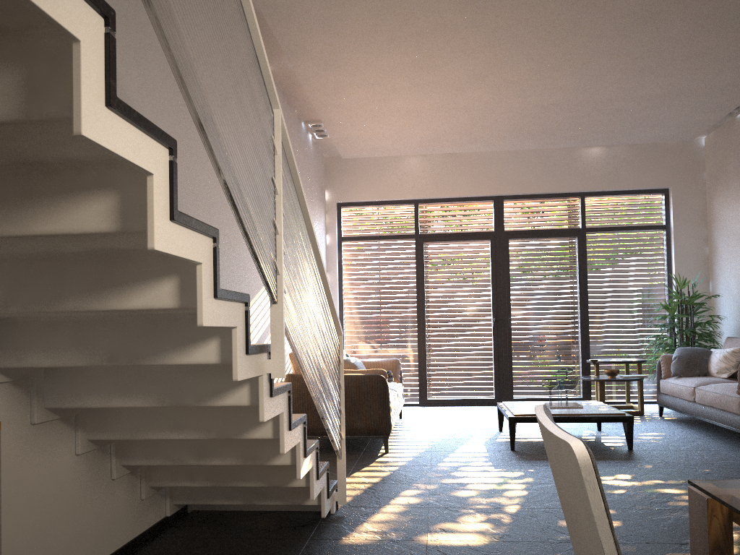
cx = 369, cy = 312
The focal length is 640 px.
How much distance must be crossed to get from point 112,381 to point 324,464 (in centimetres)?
141

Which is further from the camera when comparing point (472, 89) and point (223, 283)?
point (472, 89)

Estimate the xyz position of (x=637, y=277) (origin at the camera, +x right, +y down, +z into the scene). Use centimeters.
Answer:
(366, -49, 876)

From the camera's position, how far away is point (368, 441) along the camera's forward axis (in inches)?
242

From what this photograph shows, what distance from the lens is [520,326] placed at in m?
8.90

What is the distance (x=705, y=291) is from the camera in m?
8.49

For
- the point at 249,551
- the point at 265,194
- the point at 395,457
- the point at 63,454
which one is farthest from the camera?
the point at 395,457

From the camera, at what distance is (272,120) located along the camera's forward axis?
230 cm

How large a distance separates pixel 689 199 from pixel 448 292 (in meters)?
3.43

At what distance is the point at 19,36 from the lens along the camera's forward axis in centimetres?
122

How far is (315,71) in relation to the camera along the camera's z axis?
579 centimetres

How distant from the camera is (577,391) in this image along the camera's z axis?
880 cm

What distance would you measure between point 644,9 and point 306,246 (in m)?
3.62

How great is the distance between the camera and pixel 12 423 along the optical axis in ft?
7.52

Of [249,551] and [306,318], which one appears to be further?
[249,551]

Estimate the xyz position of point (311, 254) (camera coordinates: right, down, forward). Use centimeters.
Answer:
(-27, -27, 298)

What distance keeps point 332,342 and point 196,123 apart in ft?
6.59

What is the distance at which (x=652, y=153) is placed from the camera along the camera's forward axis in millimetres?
8615

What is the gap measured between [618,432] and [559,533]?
3436 mm

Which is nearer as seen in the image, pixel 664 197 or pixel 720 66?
pixel 720 66

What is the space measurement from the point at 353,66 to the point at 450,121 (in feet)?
6.12

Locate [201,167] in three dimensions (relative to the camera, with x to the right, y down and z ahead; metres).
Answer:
(-1.11, -0.96, 4.22)

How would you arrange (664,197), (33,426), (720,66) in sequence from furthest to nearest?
(664,197) → (720,66) → (33,426)
